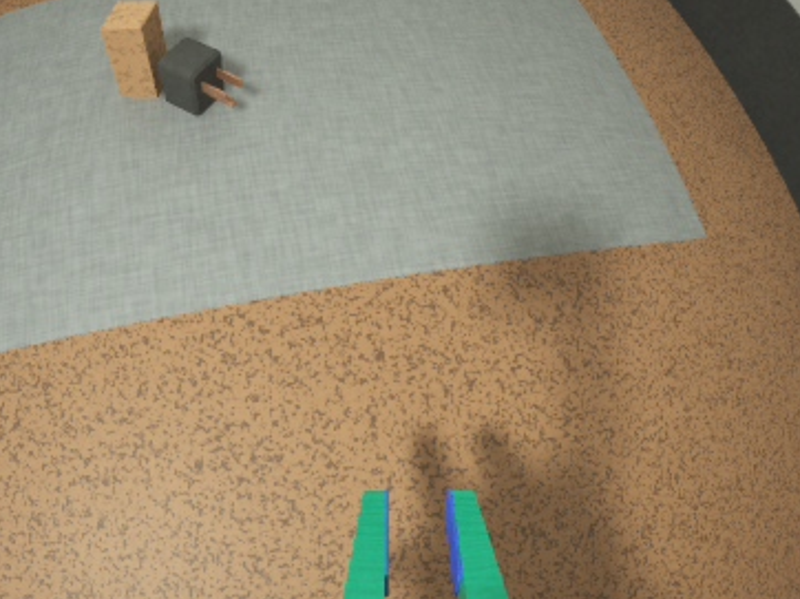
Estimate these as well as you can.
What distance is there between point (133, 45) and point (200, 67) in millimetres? 40
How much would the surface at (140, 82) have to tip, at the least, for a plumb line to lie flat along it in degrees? 0
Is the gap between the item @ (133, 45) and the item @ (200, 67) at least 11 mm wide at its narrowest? no
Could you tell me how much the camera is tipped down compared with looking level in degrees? 66
